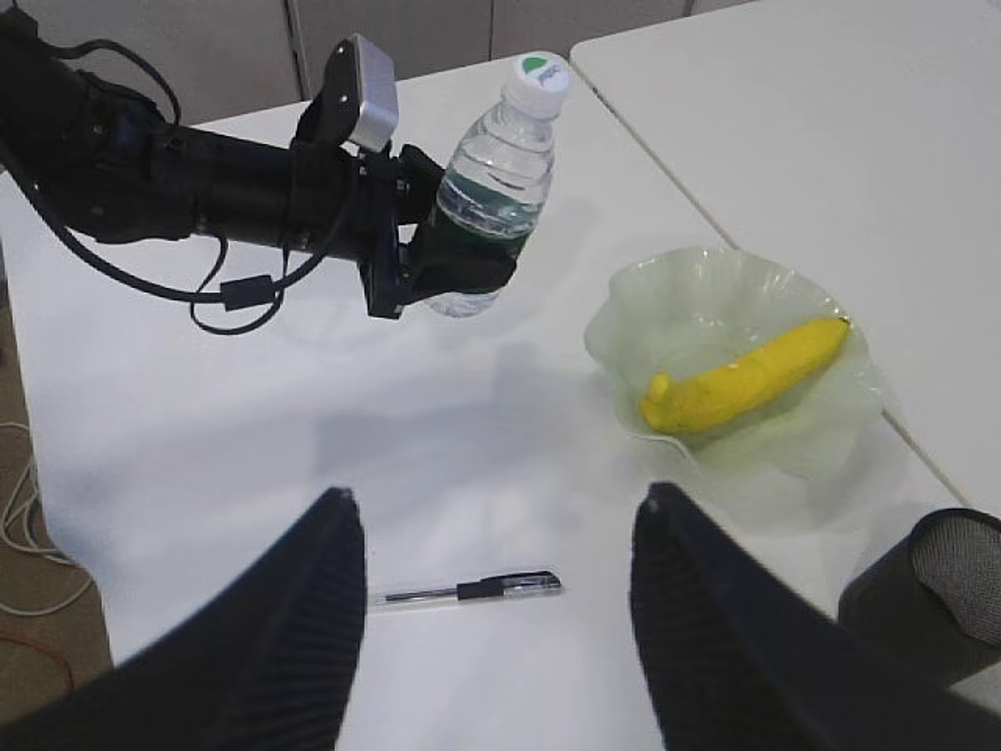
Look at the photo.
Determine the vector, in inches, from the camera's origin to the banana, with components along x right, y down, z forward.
(5.5, 1.8, 22.3)
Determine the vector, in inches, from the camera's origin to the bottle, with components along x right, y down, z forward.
(-0.1, -3.7, 16.7)
